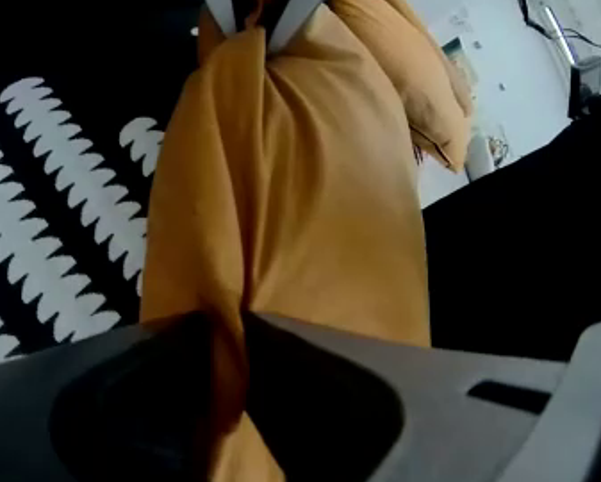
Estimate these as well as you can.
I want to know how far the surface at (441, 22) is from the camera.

Approx. 105.0 cm.

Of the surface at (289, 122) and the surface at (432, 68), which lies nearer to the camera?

The surface at (289, 122).

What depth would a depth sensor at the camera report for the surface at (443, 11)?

Approx. 99.8 cm.

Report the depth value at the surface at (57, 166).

Approx. 13.9 cm.

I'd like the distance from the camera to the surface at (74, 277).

Approx. 14.4 cm.

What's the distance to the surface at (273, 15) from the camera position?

Approx. 11.5 cm.

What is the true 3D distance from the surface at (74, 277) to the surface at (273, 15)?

Approx. 21.3 cm.

